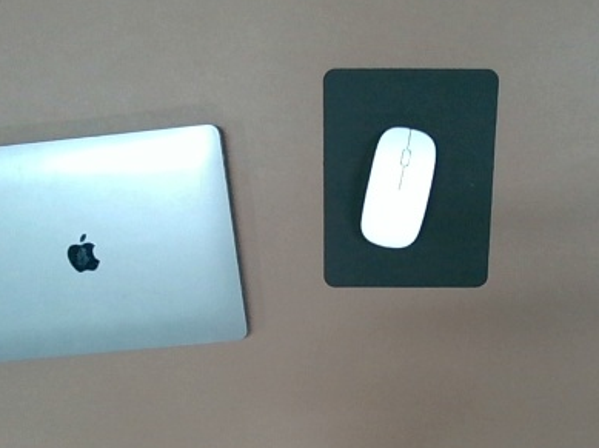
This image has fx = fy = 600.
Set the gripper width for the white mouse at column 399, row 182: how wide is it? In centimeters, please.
Somewhere near 5.8 cm.

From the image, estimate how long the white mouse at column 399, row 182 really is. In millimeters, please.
Roughly 112 mm at its longest.

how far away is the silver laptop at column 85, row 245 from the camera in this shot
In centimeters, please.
Estimated at 58.3 cm.

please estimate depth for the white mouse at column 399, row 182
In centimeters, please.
About 55.4 cm.

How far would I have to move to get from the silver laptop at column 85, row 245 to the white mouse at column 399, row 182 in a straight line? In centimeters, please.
Close to 31.1 cm.

